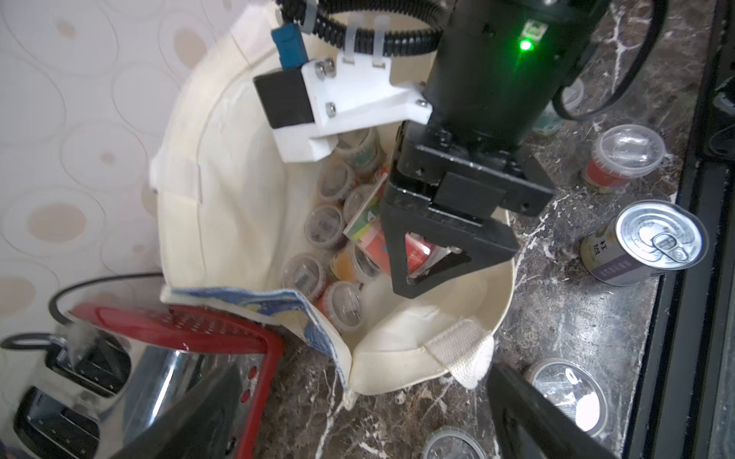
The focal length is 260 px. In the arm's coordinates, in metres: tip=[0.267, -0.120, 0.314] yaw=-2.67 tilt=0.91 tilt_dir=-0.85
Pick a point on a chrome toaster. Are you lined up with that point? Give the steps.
Chrome toaster: at (119, 377)
Where the gripper would land if it went straight down: (407, 360)
Gap right in the image ≈ -0.307 m
Gap up in the image ≈ -0.020 m
Image right, in the arm's axes = (cos(yaw), sin(yaw)) = (cos(-2.67), sin(-2.67)) = (-0.891, -0.454)
Image up, in the arm's axes = (-sin(yaw), cos(yaw)) = (0.454, -0.891)
Move = gap right × image right + gap up × image up = -0.307 × (-0.891, -0.454) + (-0.020) × (0.454, -0.891) = (0.264, 0.157) m
Goal = tip + move = (0.267, -0.120) + (0.264, 0.157) = (0.531, 0.037) m
Length of the move = √(0.264² + 0.157²) = 0.307 m
Lined up (within 0.02 m)? 0.307 ≥ 0.02, so no
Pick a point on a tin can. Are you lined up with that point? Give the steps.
Tin can: at (644, 246)
Where the gripper would land if it went straight down: (407, 360)
Gap right in the image ≈ 0.238 m
Gap up in the image ≈ 0.100 m
Image right, in the arm's axes = (cos(yaw), sin(yaw)) = (cos(-2.67), sin(-2.67)) = (-0.891, -0.454)
Image up, in the arm's axes = (-sin(yaw), cos(yaw)) = (0.454, -0.891)
Move = gap right × image right + gap up × image up = 0.238 × (-0.891, -0.454) + 0.100 × (0.454, -0.891) = (-0.167, -0.197) m
Goal = tip + move = (0.267, -0.120) + (-0.167, -0.197) = (0.100, -0.317) m
Length of the move = √((-0.167)² + (-0.197)²) = 0.258 m
Lined up (within 0.02 m)? 0.258 ≥ 0.02, so no
